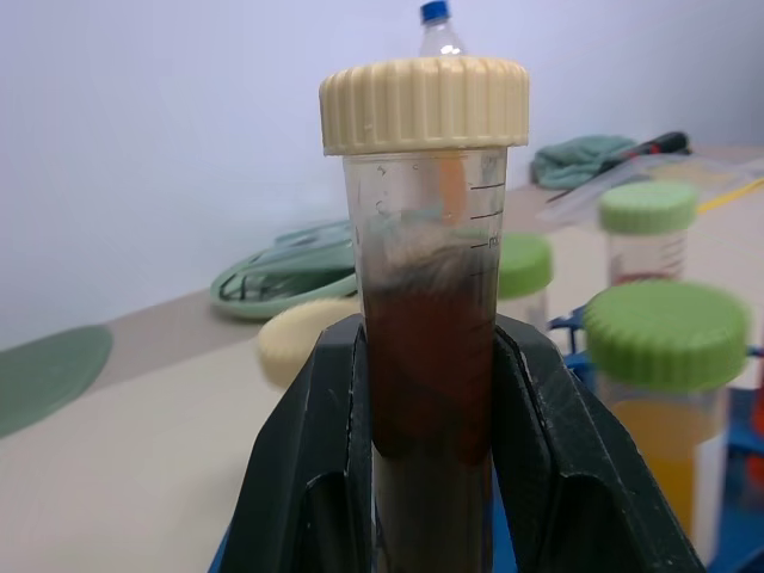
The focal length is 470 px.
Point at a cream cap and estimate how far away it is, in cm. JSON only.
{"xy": [414, 104], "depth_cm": 6.3}
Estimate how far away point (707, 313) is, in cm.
11.0
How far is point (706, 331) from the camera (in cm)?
10.5
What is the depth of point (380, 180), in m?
0.071
